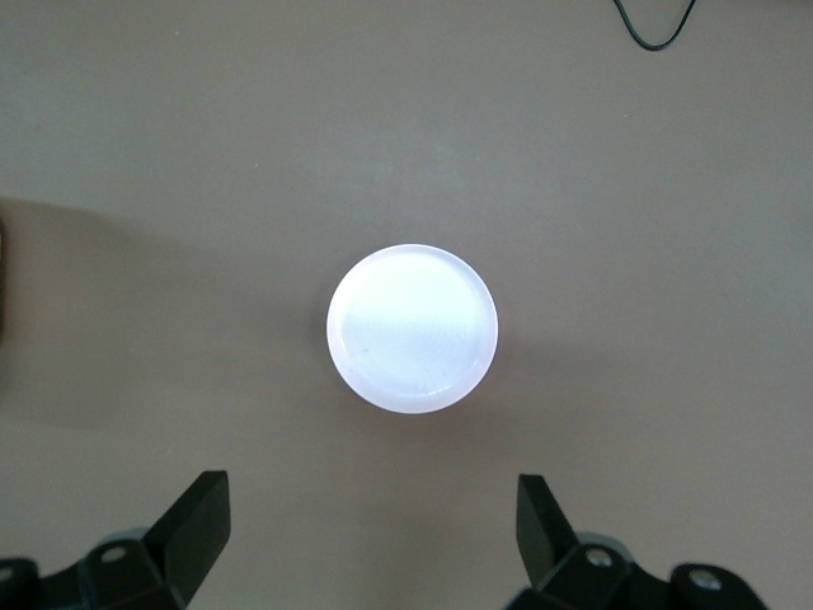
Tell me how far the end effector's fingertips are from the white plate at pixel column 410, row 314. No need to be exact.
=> Approximately 0.38m
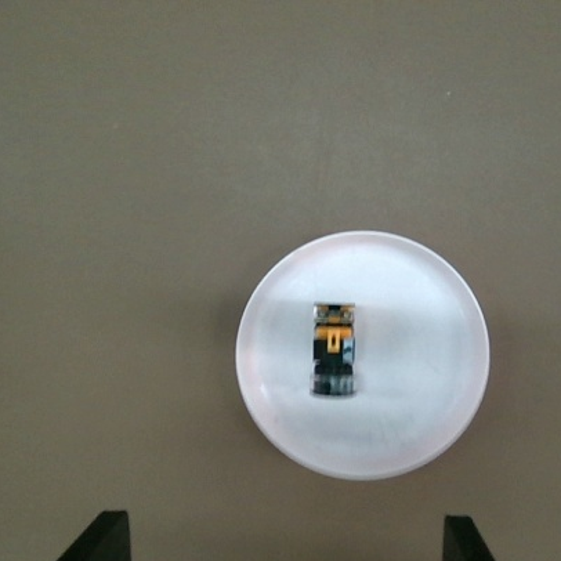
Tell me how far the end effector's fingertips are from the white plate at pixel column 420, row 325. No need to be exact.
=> Approximately 0.26m
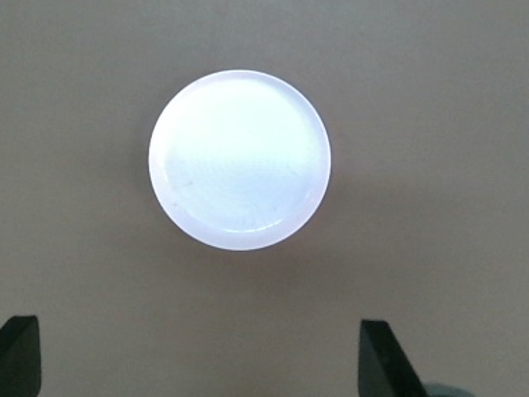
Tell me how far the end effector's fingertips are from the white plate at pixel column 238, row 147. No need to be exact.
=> Approximately 0.41m
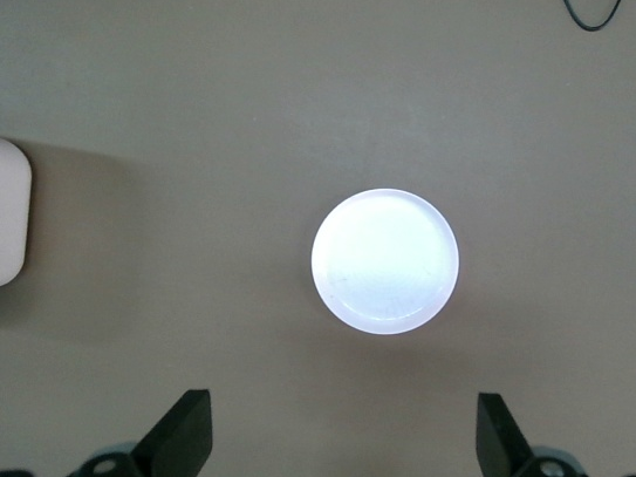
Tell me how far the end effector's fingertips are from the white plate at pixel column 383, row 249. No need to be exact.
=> Approximately 0.43m
